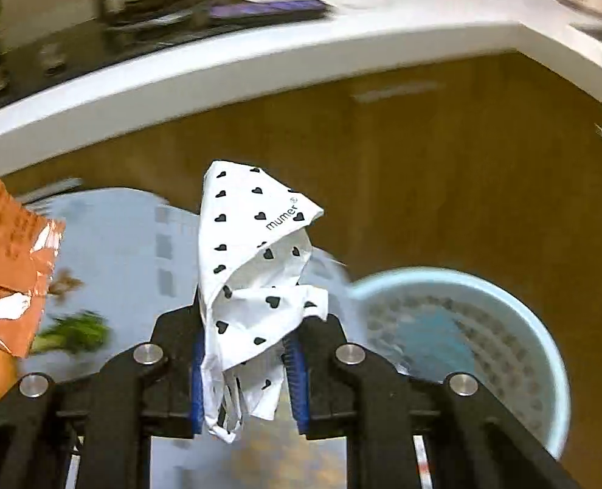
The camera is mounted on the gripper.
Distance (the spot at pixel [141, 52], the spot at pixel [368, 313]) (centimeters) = 39.7
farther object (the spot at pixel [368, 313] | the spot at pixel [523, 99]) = spot at pixel [523, 99]
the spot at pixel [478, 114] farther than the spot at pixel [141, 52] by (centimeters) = 20.0
